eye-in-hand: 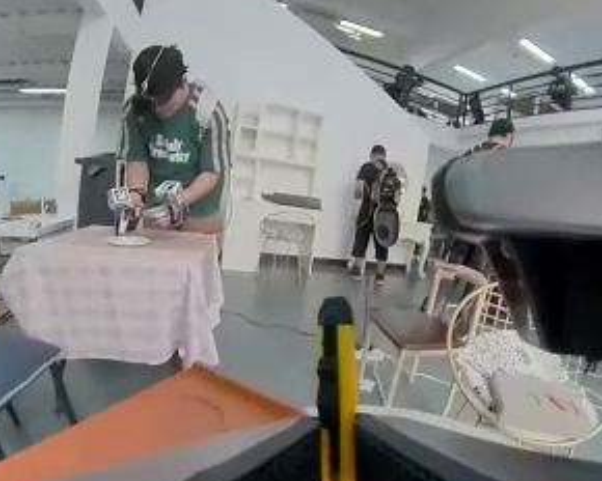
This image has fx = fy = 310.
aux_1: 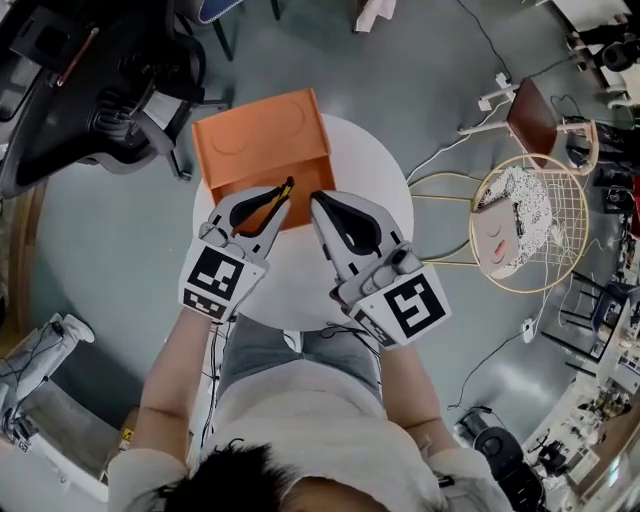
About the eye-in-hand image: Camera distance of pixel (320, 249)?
3.70 m
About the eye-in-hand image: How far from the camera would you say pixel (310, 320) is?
2.28 m
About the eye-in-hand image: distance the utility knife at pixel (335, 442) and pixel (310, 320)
2.25 m
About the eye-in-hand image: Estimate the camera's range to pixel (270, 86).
3.34 m
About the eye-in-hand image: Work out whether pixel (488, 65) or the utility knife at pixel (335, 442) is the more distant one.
pixel (488, 65)
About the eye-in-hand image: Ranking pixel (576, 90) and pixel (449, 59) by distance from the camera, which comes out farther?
pixel (449, 59)
